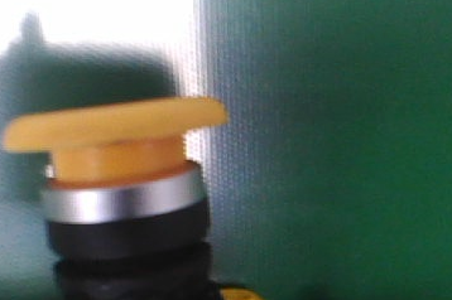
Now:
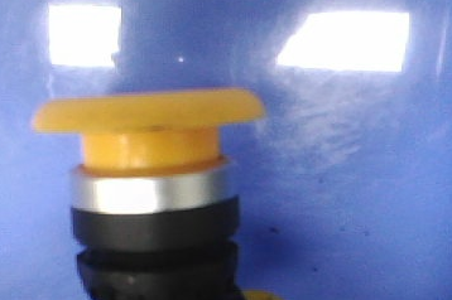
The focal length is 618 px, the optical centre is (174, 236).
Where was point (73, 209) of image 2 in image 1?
on the gripper
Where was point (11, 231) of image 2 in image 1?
out of view
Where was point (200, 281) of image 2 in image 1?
moved
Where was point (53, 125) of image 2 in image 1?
moved
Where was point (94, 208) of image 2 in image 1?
moved
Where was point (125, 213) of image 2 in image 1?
moved
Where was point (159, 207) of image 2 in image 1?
moved
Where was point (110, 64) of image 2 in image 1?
out of view
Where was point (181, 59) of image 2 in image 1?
out of view
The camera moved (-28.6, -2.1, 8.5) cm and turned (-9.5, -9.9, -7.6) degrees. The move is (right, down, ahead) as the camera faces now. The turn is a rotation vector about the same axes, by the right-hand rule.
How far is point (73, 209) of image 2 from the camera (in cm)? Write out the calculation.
Match in image 1: it moves with the camera, so can't triangulate
Estimated depth ≈ 11.2 cm
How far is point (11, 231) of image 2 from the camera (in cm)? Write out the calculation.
Match in image 1: out of view, so can't triangulate
Estimated depth ≈ 14.7 cm
